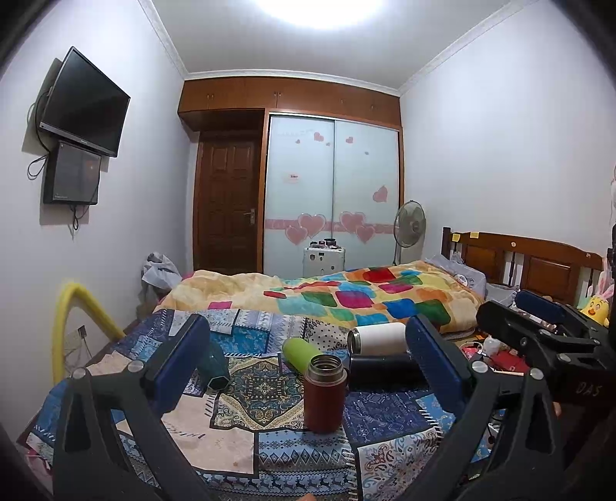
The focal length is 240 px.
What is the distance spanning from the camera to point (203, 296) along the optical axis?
876 mm

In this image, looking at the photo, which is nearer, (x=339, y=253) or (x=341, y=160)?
(x=339, y=253)

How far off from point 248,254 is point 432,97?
9.001ft

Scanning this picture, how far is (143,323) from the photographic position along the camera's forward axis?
674mm

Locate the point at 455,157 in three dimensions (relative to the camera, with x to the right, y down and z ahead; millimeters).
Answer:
(1195, -736, 1557)

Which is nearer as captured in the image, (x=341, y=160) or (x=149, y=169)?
(x=149, y=169)

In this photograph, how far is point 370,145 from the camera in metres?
2.368

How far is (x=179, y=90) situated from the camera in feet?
6.157

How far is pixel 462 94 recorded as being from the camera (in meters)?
1.297

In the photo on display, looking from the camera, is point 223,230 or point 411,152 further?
point 223,230

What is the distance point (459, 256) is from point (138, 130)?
2689mm

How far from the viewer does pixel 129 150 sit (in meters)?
1.262

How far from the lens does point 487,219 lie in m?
1.274

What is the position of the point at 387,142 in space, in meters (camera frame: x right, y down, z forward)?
(0.889, -1.191, 2.387)

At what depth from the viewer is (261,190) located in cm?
225.1

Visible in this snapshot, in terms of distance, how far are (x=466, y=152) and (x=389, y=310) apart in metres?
1.412

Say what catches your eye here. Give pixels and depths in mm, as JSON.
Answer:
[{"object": "green cup", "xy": [298, 353], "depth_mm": 456}, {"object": "red flask", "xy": [325, 392], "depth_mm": 268}, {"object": "teal cup", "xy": [217, 365], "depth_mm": 380}, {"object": "black cup", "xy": [385, 370], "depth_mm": 388}, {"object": "patchwork cloth", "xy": [239, 431], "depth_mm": 261}, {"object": "white cup", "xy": [379, 338], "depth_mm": 487}]

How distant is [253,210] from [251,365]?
254.4cm
